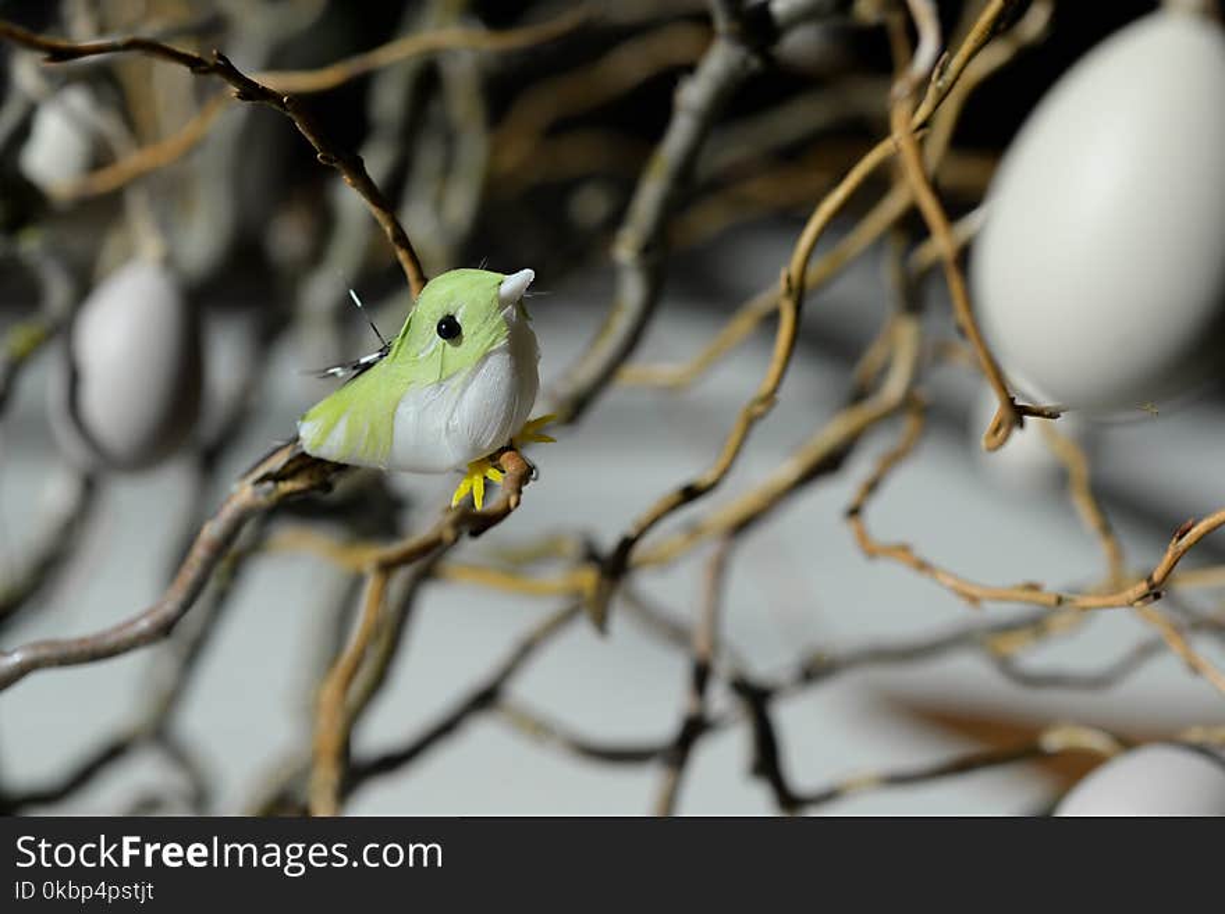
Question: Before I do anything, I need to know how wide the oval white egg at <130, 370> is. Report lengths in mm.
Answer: 42 mm

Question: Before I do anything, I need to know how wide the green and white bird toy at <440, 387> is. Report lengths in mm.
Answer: 35 mm

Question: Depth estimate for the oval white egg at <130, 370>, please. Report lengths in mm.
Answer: 559 mm

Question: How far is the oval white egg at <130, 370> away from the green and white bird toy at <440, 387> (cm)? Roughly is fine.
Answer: 25 cm

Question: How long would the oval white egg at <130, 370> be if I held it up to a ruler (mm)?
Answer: 63 mm

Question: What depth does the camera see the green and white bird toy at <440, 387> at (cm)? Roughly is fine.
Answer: 34 cm

